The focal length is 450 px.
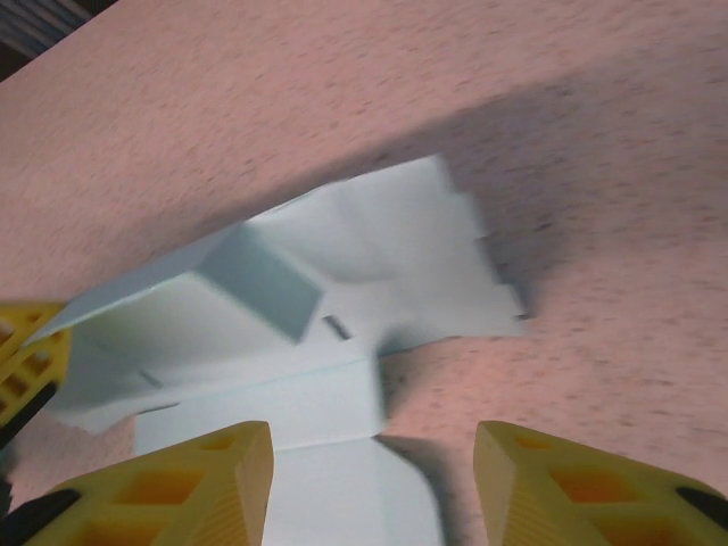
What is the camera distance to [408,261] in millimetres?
179

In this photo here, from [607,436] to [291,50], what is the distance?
31.1 cm

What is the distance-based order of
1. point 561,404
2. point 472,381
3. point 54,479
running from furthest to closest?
point 54,479 → point 472,381 → point 561,404

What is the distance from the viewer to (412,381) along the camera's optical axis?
0.23m

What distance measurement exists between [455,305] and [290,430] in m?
0.12

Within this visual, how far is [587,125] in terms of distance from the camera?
21.1cm

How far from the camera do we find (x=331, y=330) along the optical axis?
223 mm

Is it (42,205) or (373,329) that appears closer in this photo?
(373,329)

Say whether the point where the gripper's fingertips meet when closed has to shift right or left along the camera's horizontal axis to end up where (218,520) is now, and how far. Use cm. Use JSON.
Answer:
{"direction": "left", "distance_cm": 2.3}

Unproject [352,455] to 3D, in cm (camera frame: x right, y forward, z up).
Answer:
(-0.7, 23.2, -9.3)

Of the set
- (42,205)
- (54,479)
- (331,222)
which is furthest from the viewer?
(42,205)

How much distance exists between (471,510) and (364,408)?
0.07 meters

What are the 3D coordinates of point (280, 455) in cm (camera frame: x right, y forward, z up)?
(-4.8, 25.2, -10.1)

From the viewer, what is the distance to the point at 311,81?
306 millimetres

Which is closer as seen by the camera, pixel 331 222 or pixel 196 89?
pixel 331 222

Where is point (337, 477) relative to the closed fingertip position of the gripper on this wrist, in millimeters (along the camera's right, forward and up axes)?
(-16, 140, -70)

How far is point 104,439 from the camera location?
1.080 feet

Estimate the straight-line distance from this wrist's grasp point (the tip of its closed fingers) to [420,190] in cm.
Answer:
8.8

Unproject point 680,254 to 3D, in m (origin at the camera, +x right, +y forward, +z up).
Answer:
(0.130, 0.182, 0.010)

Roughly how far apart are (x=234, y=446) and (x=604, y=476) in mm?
61

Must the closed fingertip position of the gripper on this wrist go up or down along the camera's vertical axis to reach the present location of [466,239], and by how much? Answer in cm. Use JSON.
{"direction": "up", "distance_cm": 4.9}

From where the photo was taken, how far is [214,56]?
0.37 m

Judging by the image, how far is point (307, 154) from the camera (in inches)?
11.52

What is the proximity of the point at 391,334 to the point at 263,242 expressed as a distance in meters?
0.08

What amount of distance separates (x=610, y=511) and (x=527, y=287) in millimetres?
160

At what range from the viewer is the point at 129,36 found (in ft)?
1.46

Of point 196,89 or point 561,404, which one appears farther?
point 196,89
